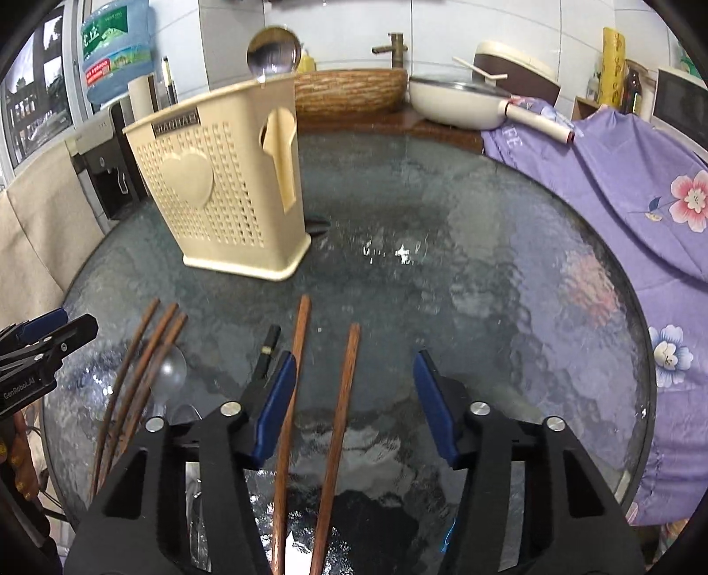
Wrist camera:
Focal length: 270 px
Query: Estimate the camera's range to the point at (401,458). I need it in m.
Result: Roughly 0.13 metres
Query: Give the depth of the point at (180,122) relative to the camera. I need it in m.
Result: Roughly 0.13 metres
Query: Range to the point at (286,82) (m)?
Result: Roughly 0.14 metres
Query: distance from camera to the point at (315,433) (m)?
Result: Roughly 0.14 metres
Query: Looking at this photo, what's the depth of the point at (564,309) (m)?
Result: Roughly 0.19 metres
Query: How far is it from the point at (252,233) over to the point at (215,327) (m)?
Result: Roughly 0.08 metres
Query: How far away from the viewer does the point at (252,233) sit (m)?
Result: Roughly 0.19 metres
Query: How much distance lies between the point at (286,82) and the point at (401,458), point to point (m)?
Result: Roughly 0.24 metres
